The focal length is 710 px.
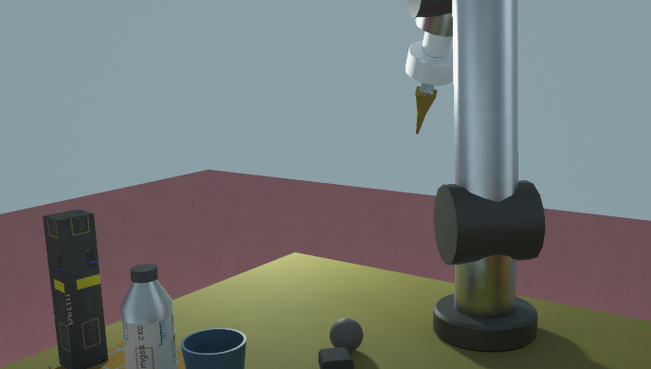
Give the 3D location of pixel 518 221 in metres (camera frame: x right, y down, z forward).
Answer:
(0.237, 0.045, 0.869)

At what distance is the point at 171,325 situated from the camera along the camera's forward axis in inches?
31.73

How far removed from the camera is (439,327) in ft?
3.02

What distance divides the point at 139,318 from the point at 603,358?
553mm

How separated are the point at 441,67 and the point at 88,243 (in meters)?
0.59

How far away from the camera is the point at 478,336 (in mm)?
879

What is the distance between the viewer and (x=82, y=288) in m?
0.85

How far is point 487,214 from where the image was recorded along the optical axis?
0.86m

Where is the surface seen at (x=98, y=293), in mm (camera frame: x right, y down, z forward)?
(-278, 133, 863)

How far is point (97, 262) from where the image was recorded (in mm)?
857

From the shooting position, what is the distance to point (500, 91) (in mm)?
861

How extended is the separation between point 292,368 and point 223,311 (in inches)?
8.79

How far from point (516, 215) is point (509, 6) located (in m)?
0.25

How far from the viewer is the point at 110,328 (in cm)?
98.9

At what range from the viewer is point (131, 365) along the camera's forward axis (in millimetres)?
799

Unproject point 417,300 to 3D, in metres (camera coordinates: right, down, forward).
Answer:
(0.139, 0.175, 1.069)

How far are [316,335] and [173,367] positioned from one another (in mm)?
211
